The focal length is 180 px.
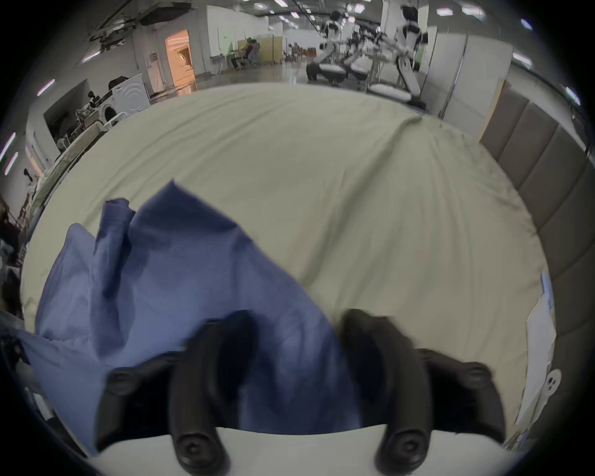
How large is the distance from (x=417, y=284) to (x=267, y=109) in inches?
15.06

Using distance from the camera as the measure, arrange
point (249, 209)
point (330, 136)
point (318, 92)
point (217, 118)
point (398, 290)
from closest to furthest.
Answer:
1. point (398, 290)
2. point (249, 209)
3. point (330, 136)
4. point (217, 118)
5. point (318, 92)

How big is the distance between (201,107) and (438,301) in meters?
0.601

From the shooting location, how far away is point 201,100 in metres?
0.391

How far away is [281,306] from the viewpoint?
0.099 meters

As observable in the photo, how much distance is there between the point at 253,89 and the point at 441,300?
67.6cm

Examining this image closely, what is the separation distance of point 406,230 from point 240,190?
164 mm

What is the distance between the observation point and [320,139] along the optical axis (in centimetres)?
22.2

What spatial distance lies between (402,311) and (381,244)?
0.057 meters

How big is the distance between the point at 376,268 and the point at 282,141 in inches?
7.72

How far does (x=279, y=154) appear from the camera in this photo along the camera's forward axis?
198 mm

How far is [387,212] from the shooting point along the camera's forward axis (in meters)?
0.154

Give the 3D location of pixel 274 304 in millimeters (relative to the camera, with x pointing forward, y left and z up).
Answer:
(99, 14, -39)

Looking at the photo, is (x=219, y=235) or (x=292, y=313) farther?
(x=219, y=235)

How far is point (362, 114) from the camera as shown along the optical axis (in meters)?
0.302

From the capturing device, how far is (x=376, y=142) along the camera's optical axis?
231mm

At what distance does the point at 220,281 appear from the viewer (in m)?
0.103

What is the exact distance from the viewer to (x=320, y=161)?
192mm

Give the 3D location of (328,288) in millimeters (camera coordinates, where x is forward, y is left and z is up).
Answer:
(117, -21, -35)

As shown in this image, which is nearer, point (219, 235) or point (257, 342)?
point (257, 342)

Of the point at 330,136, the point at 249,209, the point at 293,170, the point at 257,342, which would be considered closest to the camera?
the point at 257,342

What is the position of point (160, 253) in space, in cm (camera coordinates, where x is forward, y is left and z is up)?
(11.3, 10.8, -1.2)

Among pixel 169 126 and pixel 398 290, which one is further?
pixel 169 126
